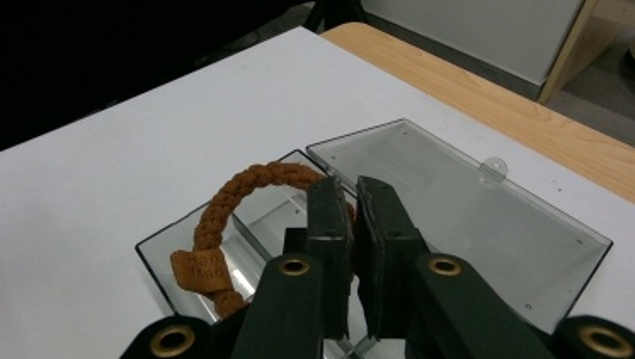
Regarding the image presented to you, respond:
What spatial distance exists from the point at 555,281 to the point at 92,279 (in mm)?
305

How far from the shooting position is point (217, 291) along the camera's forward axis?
0.086 meters

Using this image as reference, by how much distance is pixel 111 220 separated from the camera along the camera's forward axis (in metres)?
0.283

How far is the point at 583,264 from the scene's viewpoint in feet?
0.786

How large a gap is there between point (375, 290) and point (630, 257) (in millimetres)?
258

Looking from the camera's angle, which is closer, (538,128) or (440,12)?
(538,128)

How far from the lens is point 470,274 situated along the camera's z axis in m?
0.065

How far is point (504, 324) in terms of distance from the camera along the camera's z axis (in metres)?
0.054

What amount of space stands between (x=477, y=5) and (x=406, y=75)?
1082 mm

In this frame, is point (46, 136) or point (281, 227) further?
point (46, 136)

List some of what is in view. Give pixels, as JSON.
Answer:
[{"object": "bracelet", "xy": [237, 188]}]

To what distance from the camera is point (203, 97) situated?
386mm

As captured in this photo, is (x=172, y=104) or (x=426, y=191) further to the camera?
(x=172, y=104)

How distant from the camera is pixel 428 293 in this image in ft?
0.204

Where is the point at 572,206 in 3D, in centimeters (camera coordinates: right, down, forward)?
(18.8, 2.0, 27.1)

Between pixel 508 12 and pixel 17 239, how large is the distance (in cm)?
141.5

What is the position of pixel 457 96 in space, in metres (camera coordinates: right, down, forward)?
(0.152, -0.091, 0.402)

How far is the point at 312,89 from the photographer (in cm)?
38.7
